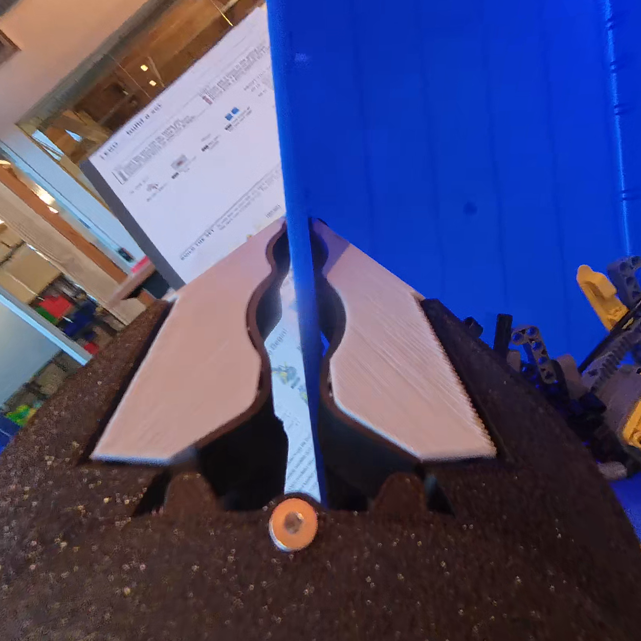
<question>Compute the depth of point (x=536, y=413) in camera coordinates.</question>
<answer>Looks like 7.5 cm.</answer>
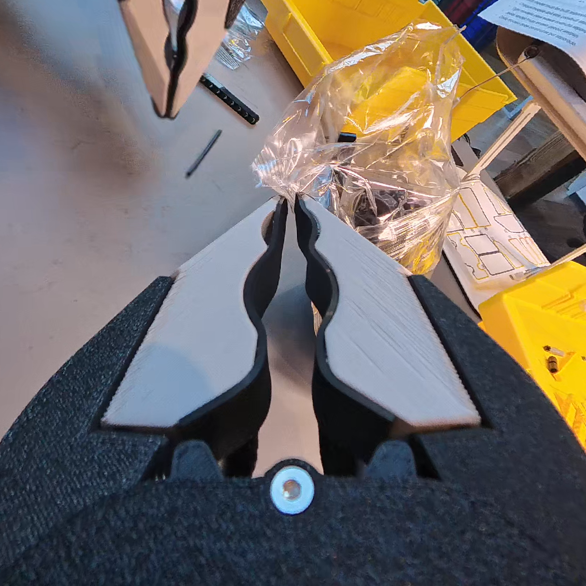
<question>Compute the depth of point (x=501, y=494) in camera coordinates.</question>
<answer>Looks like 5.9 cm.</answer>
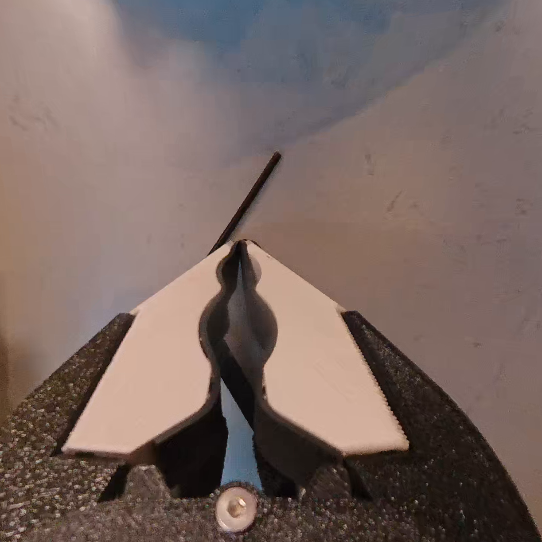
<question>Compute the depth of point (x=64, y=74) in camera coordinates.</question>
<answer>Looks like 15.1 cm.</answer>
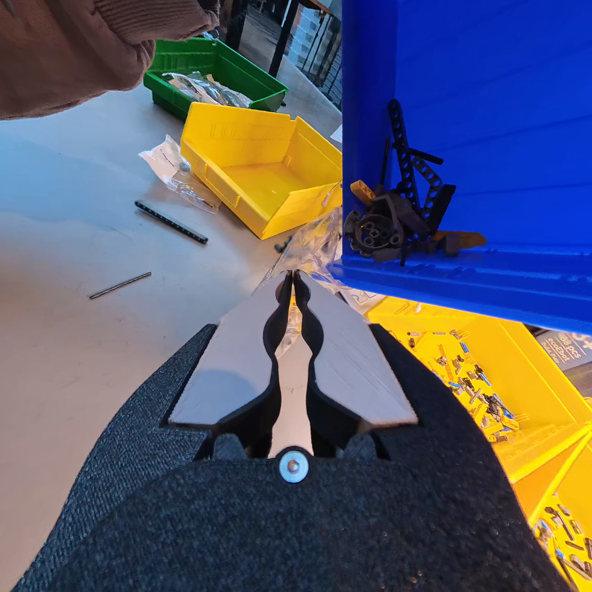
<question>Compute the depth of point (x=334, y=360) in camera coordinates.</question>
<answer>Looks like 8.0 cm.</answer>
